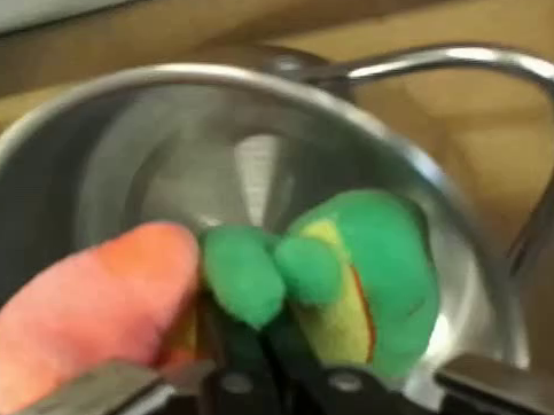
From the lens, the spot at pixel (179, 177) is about 21cm away.
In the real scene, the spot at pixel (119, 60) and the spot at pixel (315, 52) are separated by 6cm, point to point.
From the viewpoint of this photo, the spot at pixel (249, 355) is 14cm away.
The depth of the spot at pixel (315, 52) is 24cm.
